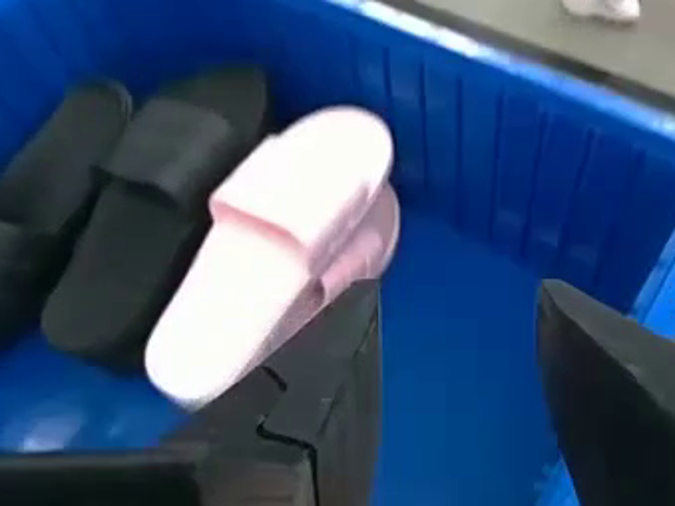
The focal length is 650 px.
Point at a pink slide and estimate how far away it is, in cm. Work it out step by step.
Pixel: (301, 240)
Edges: (152, 335), (391, 155)
Size in the image = sqrt((391 - 152)^2 + (335 - 155)^2) = 299 px
Real size ≈ 21.9 cm
Depth = focal length * real size / size in the image = 650 * 21.9 / 299 = 47.6 cm
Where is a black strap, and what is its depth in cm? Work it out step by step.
Pixel: (178, 152)
Edges: (153, 188), (206, 108)
Size in the image = sqrt((206 - 153)^2 + (188 - 108)^2) = 96 px
Real size ≈ 7.6 cm
Depth = focal length * real size / size in the image = 650 * 7.6 / 96 = 51.5 cm
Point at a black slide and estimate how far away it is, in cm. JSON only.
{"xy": [0, 228], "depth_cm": 49.6}
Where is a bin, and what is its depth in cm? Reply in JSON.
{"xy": [562, 186], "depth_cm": 45.9}
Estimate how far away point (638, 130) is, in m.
0.391
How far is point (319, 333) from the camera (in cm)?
8.1
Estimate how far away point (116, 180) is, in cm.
52.2
